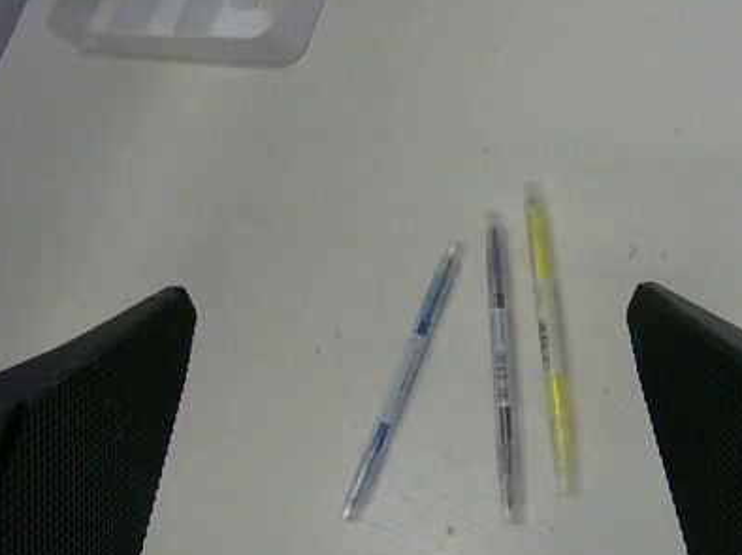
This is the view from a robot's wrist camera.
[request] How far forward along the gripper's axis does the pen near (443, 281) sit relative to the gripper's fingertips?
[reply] about 5.5 inches
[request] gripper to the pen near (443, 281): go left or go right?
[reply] right
